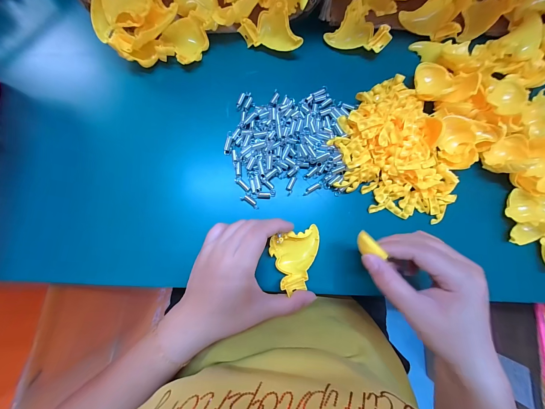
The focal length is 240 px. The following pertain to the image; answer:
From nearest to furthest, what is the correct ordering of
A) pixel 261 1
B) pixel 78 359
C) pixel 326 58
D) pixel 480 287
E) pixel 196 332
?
pixel 480 287
pixel 196 332
pixel 261 1
pixel 326 58
pixel 78 359

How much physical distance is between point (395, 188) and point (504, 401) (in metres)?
0.217

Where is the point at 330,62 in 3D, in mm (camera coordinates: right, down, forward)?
(79, -192, 331)

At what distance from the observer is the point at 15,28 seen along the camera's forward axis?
0.337 meters

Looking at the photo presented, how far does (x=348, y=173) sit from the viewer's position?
29.4 centimetres

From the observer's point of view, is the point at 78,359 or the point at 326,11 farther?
the point at 78,359

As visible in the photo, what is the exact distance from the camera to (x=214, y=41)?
1.031 ft

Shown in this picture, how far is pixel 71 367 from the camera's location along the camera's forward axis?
36.4 cm

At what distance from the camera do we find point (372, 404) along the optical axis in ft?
0.623

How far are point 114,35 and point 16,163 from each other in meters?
0.191

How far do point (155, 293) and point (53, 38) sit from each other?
17.55 inches

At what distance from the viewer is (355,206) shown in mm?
305

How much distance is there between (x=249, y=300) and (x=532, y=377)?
2.615 ft

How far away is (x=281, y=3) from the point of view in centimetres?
28.2

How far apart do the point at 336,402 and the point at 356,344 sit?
11.6cm

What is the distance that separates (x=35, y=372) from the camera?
0.320 meters

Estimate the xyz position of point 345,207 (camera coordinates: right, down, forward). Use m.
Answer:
(0.091, 0.004, 0.306)

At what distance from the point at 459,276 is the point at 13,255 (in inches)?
18.70

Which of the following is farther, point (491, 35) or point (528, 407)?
point (528, 407)

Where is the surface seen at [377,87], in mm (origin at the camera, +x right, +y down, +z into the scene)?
(135, -151, 313)

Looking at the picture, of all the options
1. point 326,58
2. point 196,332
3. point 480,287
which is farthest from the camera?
point 326,58

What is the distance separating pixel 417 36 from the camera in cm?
33.5
